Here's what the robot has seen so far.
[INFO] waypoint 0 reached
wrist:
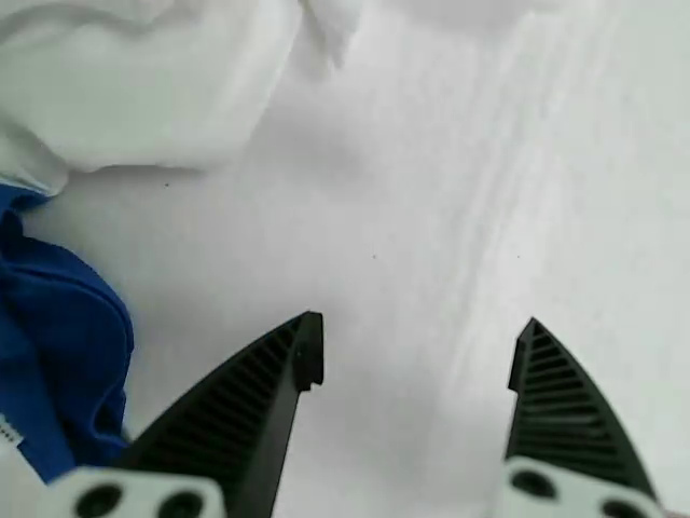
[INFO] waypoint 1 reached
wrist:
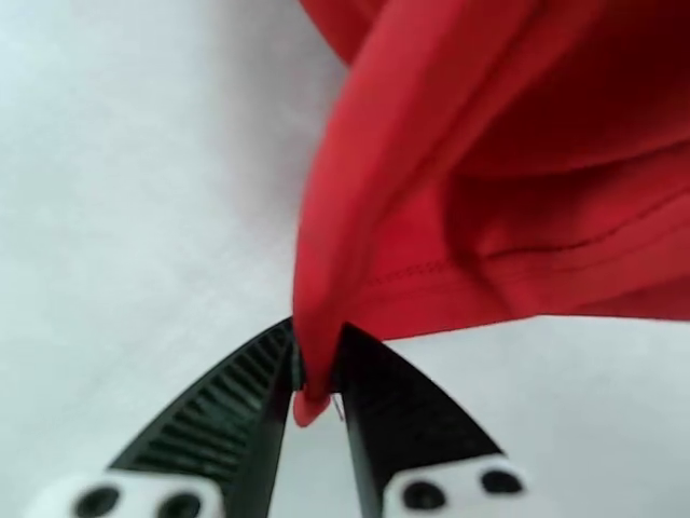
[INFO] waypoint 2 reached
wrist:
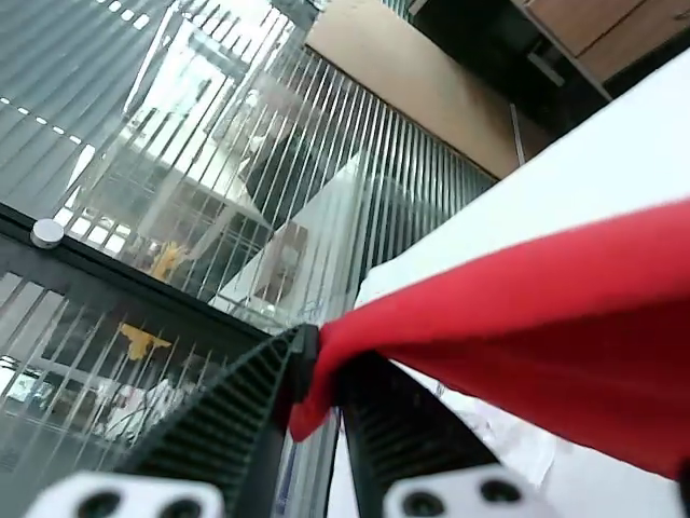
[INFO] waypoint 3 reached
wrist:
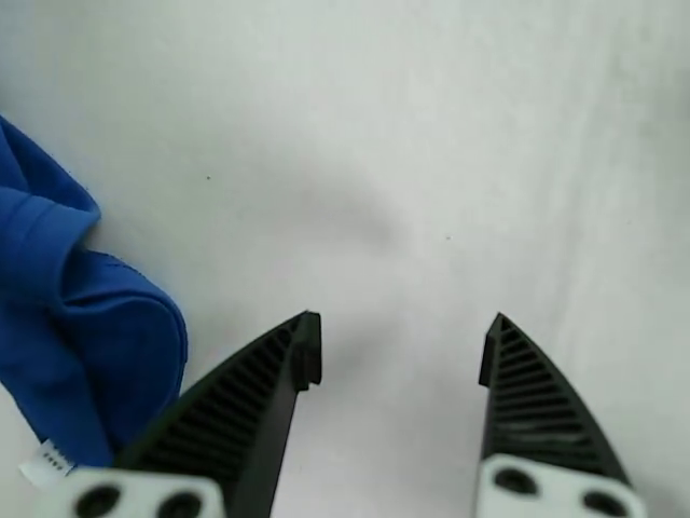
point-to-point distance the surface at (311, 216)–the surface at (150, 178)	0.06 meters.
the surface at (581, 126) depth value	0.14 meters.
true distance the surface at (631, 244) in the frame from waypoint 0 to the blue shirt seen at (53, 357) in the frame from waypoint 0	0.22 meters.
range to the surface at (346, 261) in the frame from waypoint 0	0.18 meters.
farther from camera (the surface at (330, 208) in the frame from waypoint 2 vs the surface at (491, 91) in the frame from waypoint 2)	The surface at (491, 91) in the frame from waypoint 2.
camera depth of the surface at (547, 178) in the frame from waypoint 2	0.57 meters.
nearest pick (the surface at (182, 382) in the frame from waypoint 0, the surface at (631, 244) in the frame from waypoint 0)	The surface at (631, 244) in the frame from waypoint 0.
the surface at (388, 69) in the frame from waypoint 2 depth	1.65 meters.
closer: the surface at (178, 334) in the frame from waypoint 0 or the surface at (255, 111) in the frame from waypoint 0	The surface at (255, 111) in the frame from waypoint 0.
